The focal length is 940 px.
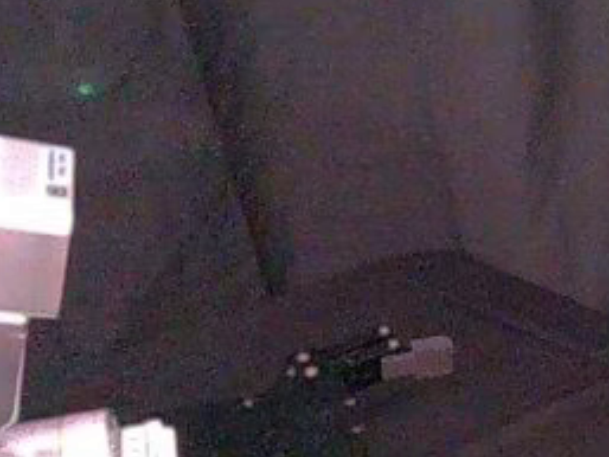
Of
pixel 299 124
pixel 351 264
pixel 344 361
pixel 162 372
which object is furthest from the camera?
pixel 351 264

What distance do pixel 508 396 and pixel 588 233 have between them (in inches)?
13.20

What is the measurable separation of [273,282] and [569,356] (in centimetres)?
32.3

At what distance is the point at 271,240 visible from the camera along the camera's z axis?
863 millimetres

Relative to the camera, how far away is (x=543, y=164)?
86.9 cm

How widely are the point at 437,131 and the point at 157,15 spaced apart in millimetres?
258

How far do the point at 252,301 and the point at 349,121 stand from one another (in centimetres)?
18.3

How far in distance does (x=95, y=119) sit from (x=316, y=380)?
0.436 m

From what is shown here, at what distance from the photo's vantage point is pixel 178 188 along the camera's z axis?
819mm

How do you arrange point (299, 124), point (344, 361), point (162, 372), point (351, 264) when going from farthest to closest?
point (351, 264) > point (299, 124) > point (162, 372) > point (344, 361)

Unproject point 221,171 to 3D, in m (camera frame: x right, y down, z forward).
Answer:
(-0.067, -0.046, 0.825)

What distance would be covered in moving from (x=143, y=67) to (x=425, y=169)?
0.261 metres

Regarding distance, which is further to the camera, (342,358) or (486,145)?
(486,145)

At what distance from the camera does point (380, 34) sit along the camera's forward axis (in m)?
0.825

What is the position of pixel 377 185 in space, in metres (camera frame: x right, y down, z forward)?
(0.069, -0.039, 0.872)

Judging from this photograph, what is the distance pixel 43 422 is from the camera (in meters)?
0.382

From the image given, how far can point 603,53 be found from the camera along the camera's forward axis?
2.736ft

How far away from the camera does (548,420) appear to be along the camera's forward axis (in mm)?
563

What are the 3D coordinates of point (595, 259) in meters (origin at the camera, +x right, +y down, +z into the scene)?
(0.286, 0.028, 0.895)

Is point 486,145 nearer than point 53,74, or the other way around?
point 53,74

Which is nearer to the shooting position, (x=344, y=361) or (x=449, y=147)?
(x=344, y=361)

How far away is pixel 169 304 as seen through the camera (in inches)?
33.18

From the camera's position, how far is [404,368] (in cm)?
43.2
